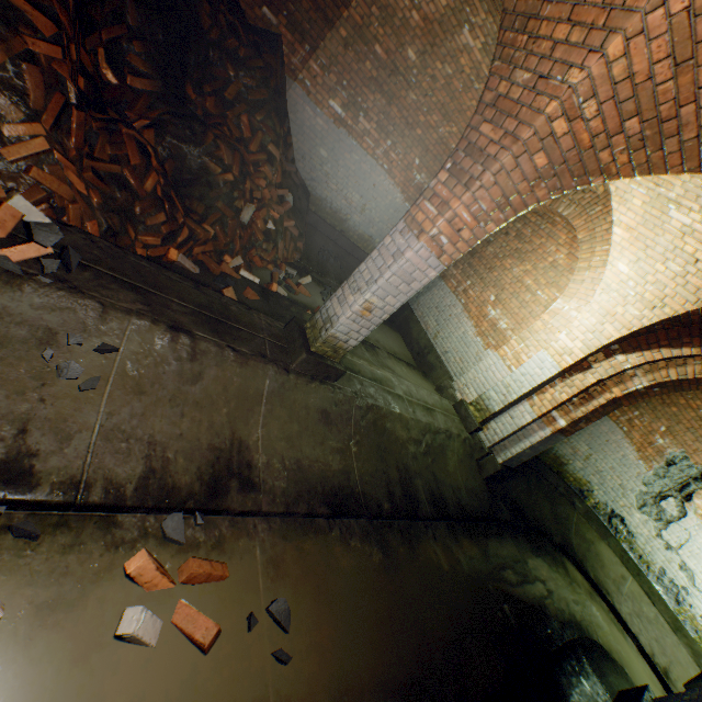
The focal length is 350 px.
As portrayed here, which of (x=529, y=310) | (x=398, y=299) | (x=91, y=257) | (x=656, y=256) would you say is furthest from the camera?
(x=529, y=310)

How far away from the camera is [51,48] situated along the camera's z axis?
2582 mm

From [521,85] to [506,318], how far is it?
17.1ft

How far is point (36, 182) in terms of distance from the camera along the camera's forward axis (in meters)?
2.61

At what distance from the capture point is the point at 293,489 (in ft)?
10.4

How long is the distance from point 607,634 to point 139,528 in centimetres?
806

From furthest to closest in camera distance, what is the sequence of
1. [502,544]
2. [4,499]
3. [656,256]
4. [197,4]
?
[502,544]
[656,256]
[197,4]
[4,499]

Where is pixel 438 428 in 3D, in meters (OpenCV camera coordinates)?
(1.38, 1.23, 5.56)

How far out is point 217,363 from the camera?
3109 millimetres

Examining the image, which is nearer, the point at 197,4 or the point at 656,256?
the point at 197,4

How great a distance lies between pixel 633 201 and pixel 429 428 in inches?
168

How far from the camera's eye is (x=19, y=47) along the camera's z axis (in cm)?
245

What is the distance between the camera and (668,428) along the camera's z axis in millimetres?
7227

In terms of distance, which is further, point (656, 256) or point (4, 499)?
point (656, 256)

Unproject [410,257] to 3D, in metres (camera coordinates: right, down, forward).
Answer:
(0.55, -0.86, 3.22)

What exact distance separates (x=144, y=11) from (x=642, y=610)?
13.0 metres

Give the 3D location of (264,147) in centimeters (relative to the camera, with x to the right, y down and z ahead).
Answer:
(-132, -313, 539)

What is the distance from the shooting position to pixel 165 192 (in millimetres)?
3754

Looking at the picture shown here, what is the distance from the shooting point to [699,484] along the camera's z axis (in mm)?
7391

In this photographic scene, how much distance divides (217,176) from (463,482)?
5684 millimetres

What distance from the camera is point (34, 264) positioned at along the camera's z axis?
2379 millimetres

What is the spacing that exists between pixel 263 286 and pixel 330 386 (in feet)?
6.93

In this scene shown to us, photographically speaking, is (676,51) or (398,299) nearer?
(676,51)
